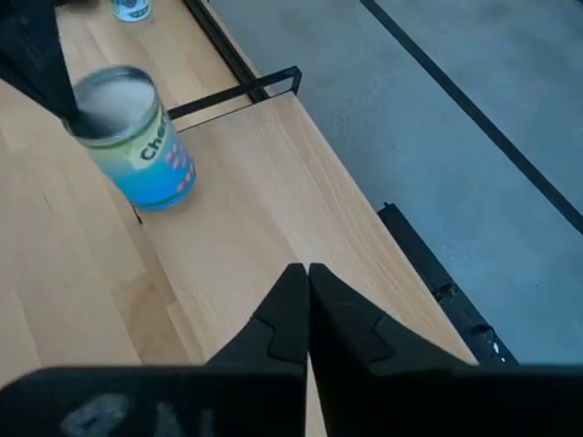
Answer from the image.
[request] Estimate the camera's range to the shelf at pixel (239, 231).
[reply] That's 35cm.
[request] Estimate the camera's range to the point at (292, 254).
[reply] That's 34cm.
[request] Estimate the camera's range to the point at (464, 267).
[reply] That's 148cm.
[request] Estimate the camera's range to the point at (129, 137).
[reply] That's 25cm.
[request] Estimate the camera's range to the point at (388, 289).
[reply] That's 34cm.
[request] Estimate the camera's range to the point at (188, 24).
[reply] That's 64cm.
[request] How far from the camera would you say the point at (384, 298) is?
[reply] The camera is 34cm from the point at (384, 298).
